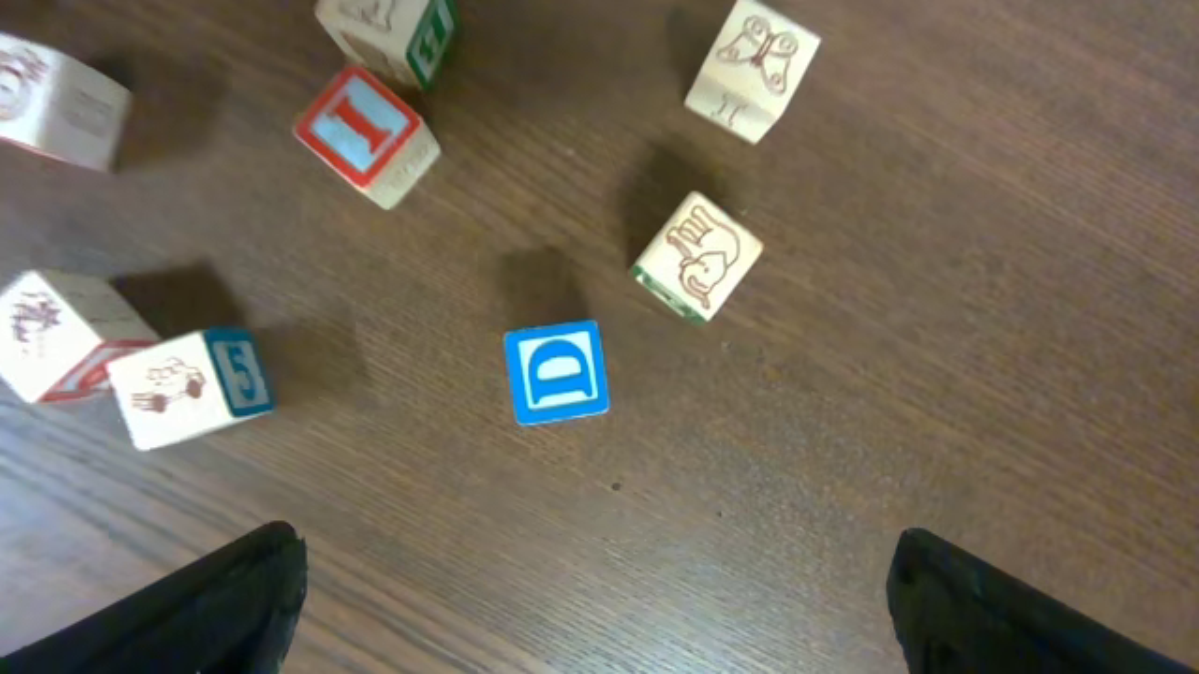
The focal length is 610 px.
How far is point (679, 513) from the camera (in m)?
0.224
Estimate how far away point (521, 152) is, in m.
0.222
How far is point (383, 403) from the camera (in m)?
0.219
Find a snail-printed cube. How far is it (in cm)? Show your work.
Location: (190, 384)
Endpoints: (175, 340), (206, 432)
Size in pixels = √((206 - 175)² + (432 - 340)²) = 97 px
Physical size ≈ 3.0 cm
Distance from the camera = focal length × physical size / size in pixels = 610 × 3.0 / 97 = 18.9 cm
